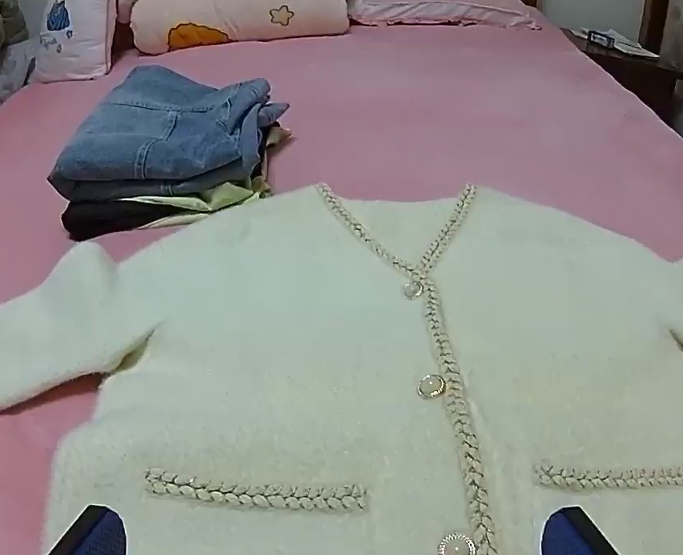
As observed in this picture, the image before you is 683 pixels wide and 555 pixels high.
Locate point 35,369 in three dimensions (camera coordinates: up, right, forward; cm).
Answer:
(-7.4, -28.6, 39.5)

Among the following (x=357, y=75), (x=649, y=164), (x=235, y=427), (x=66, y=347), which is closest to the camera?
(x=235, y=427)

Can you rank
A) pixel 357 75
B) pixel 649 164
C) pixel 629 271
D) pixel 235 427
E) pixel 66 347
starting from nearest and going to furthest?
1. pixel 235 427
2. pixel 66 347
3. pixel 629 271
4. pixel 649 164
5. pixel 357 75

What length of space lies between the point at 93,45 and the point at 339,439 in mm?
1403

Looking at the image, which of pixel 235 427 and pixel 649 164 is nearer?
pixel 235 427

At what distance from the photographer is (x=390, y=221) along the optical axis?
1.853ft

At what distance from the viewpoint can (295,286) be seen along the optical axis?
477 millimetres

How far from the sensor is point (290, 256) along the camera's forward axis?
51.5 cm

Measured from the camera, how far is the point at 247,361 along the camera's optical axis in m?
0.392

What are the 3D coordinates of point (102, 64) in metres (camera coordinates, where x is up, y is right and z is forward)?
(0.657, -0.683, 1.249)

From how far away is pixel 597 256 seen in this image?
50.6cm

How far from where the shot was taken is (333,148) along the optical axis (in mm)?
732

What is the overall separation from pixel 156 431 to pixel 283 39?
1.261 m

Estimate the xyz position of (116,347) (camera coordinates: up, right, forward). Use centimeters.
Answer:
(-5.5, -19.6, 39.8)

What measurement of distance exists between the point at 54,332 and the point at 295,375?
0.252 meters

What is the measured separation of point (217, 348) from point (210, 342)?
1.0 centimetres

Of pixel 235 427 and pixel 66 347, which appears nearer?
pixel 235 427

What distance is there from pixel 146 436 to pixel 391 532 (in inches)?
7.05

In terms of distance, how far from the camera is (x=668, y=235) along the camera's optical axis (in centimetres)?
56.3

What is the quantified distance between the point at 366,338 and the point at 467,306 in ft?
0.351

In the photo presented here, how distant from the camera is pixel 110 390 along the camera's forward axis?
0.376 m

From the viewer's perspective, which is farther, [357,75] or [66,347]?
[357,75]

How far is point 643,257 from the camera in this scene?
50.0cm
